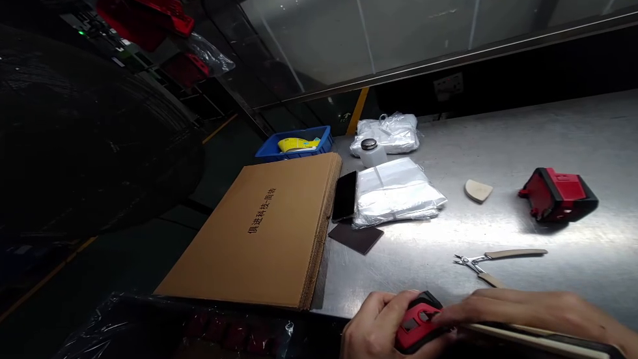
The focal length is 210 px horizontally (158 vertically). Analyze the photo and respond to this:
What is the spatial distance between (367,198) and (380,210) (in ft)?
0.156

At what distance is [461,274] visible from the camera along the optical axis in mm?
292

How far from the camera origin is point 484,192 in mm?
373

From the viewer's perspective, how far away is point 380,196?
0.439 m

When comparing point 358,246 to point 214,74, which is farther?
point 214,74

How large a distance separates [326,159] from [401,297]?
0.465m

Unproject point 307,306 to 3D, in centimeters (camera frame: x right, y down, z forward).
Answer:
(-2.0, 29.2, 33.3)

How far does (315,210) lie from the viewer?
1.528ft

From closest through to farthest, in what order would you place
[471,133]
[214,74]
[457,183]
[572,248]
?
[572,248] < [457,183] < [471,133] < [214,74]

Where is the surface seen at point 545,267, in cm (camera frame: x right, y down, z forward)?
(33.8, 17.3, 26.0)

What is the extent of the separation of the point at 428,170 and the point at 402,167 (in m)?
0.073

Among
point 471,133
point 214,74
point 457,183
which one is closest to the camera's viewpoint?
point 457,183

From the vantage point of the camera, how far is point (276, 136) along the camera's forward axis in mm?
830

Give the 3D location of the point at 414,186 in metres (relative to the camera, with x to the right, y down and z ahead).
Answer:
(0.209, 0.020, 0.427)

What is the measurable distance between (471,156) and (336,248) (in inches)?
17.07

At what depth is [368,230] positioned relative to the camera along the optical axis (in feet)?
1.353

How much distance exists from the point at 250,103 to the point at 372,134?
423 mm

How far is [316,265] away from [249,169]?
1.515 feet

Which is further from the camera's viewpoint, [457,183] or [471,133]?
[471,133]

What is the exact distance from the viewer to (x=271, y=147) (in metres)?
0.797

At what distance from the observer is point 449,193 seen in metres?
0.421

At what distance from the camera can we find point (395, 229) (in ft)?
1.291
